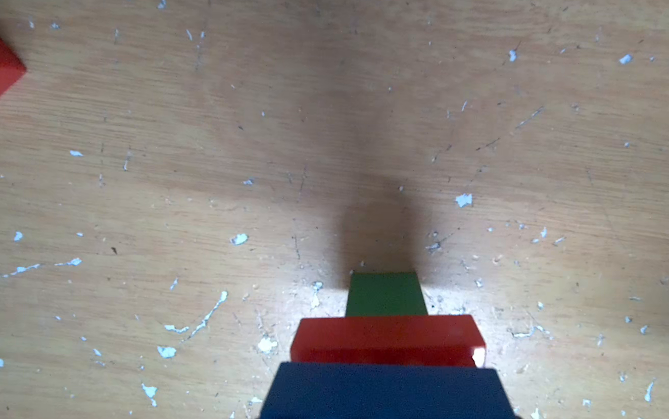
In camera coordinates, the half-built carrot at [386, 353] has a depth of 10.1 centimetres.
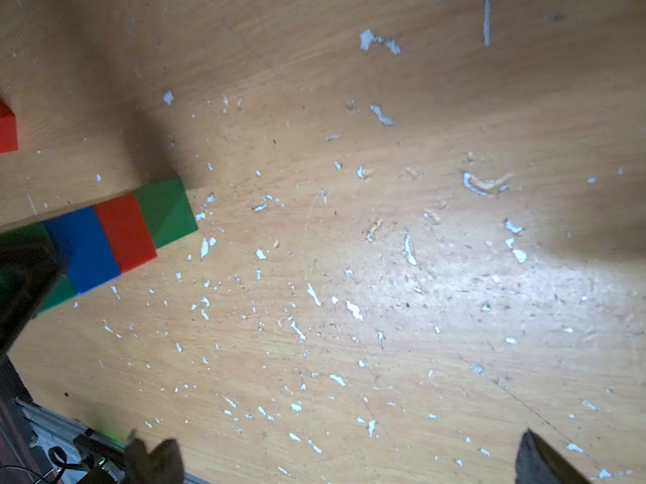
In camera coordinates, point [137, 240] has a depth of 17.7 centimetres.
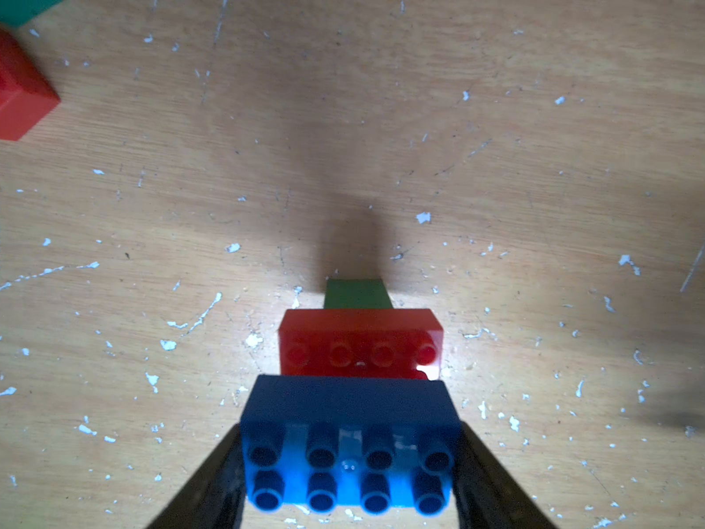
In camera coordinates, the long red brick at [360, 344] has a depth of 10.8 centimetres.
